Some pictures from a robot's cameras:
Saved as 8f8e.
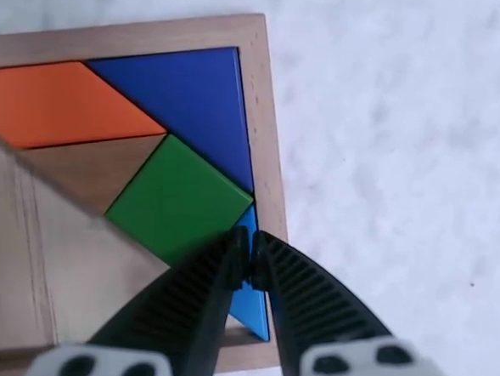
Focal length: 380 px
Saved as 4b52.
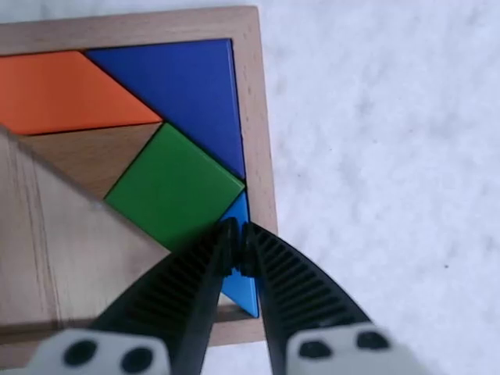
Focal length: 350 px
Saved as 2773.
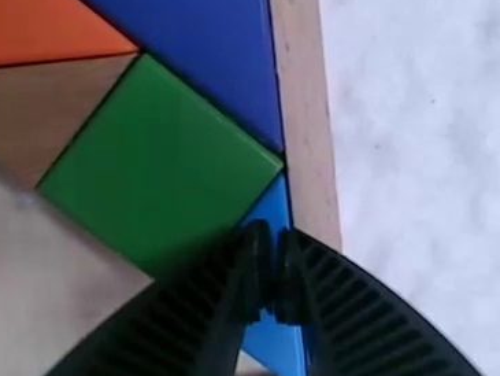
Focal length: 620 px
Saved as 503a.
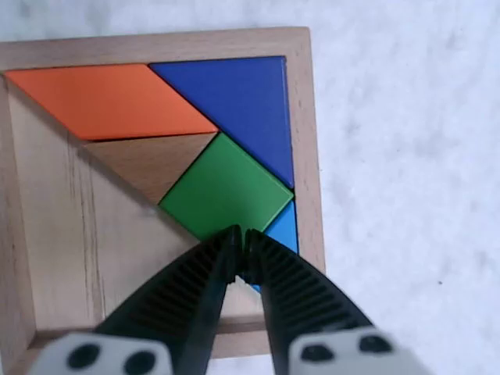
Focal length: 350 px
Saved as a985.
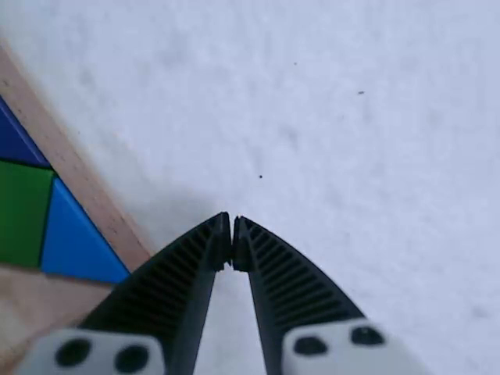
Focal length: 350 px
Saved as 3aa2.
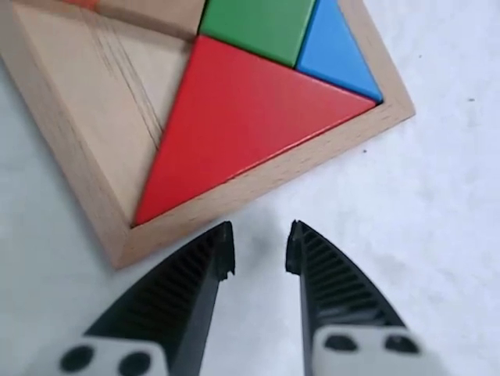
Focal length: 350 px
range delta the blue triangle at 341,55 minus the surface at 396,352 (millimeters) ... 49
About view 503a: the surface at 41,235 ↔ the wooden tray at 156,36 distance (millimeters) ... 87
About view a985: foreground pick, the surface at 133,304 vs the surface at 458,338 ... surface at 133,304
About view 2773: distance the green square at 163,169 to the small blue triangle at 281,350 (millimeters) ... 48
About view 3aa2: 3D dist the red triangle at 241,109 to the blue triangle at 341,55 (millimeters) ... 39
